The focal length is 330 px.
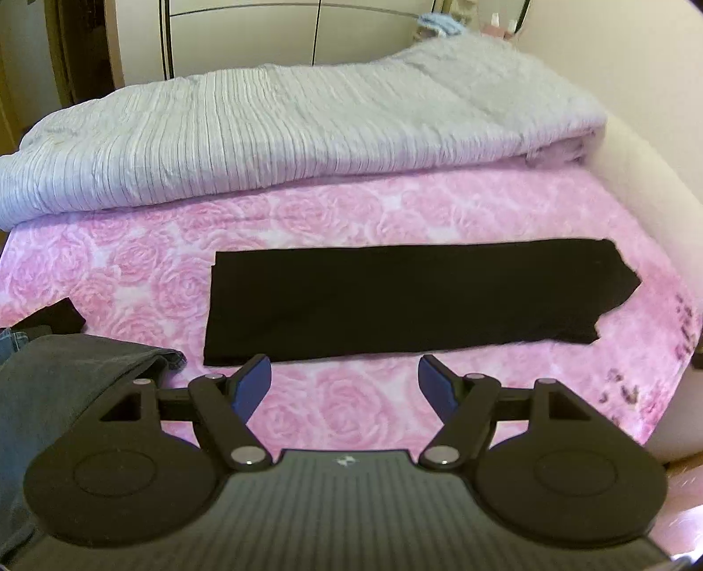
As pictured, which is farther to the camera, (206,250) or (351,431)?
(206,250)

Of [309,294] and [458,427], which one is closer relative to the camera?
[458,427]

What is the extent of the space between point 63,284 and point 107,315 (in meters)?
0.148

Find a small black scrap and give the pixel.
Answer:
(59, 315)

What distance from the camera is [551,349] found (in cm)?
51.8

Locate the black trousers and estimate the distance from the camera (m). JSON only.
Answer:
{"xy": [396, 300], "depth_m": 0.539}

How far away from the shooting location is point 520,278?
1.994ft

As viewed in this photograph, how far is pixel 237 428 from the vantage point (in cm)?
7.0

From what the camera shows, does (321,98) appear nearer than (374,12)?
Yes

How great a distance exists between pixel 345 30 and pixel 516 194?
5.538ft

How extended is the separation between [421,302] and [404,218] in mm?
215

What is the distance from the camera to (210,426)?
6.9 cm

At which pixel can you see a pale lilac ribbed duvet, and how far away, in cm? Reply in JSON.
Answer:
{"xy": [281, 131], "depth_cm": 62.1}

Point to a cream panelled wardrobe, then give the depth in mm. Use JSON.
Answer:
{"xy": [246, 33], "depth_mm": 1483}

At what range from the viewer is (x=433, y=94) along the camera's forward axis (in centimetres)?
92.5

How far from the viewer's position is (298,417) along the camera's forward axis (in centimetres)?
41.0

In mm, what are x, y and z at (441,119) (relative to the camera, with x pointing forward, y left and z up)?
(796, -248, 454)

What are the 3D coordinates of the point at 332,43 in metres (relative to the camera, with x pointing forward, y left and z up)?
(1.718, 0.117, 1.568)

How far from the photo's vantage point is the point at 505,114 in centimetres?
85.9

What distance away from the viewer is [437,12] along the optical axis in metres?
1.650

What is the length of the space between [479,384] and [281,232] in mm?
552

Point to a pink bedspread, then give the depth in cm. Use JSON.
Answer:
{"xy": [343, 211], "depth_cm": 66.3}
